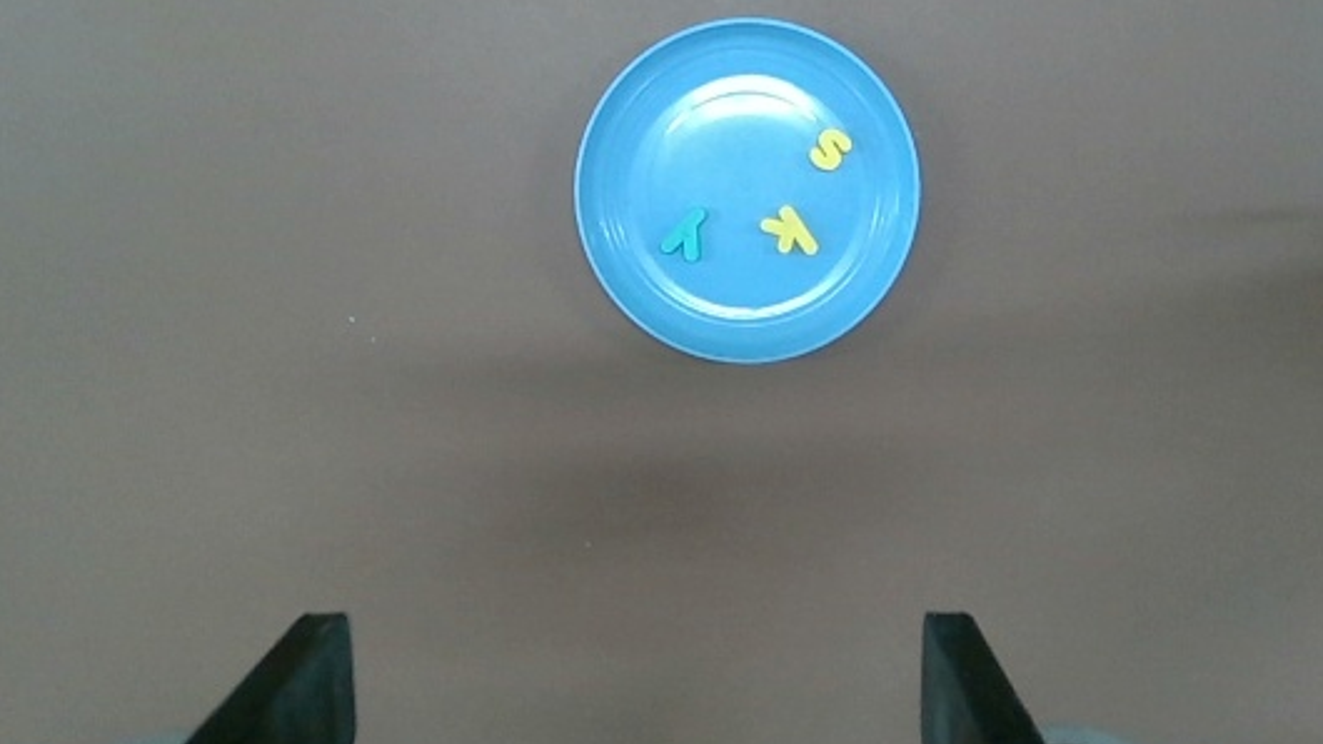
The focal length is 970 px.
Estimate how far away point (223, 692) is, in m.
0.62
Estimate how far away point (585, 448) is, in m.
0.60
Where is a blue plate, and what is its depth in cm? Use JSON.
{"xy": [747, 158], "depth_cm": 56.8}
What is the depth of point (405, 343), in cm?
58.9
